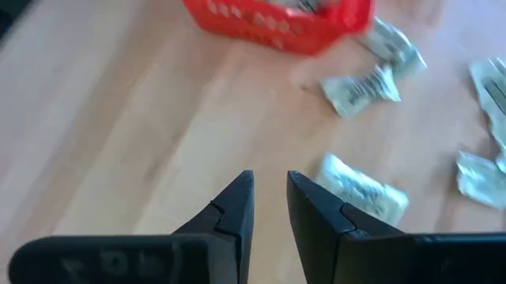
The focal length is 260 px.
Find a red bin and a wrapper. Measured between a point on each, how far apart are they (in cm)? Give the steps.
Red bin: at (258, 22), depth ~ 15.1 cm
Wrapper: at (375, 197), depth ~ 16.7 cm
Gap across the image ~ 13.1 cm
Depth gap = 16.7 - 15.1 = 1.6 cm
Total distance = sqrt(gap across the image**2 + depth gap**2) = sqrt(13.1**2 + 1.6**2) = 13.2 cm
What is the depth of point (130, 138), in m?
0.168
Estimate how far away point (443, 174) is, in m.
0.177
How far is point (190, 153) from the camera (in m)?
0.169
